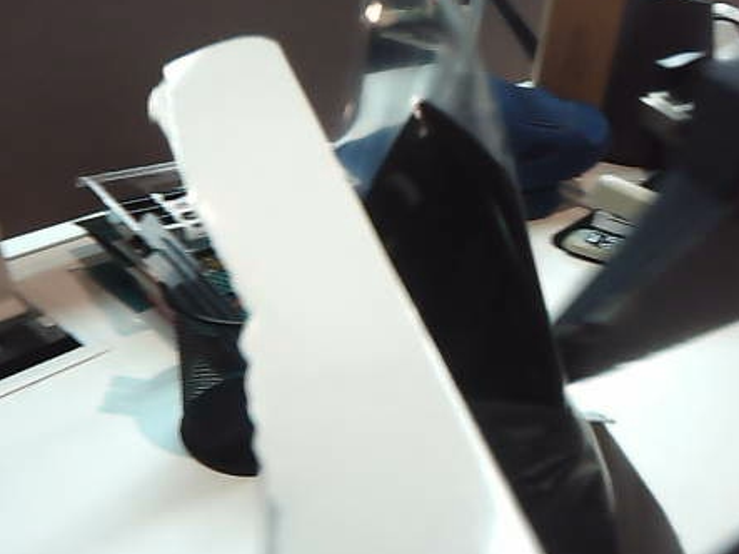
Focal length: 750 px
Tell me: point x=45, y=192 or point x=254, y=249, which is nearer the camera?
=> point x=254, y=249
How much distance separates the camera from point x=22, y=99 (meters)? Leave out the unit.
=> 0.529
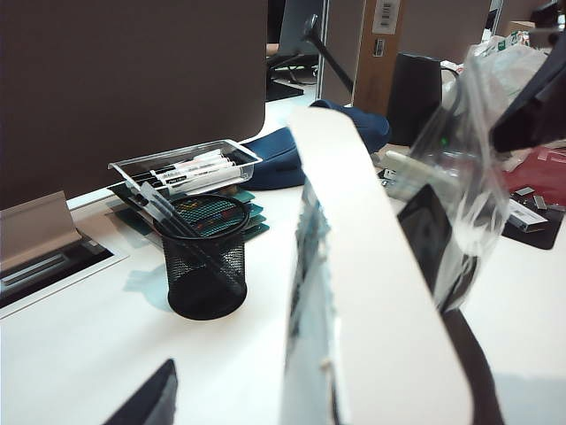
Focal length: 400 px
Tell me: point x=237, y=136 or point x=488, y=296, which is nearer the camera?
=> point x=488, y=296
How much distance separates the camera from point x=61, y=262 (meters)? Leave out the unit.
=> 0.474
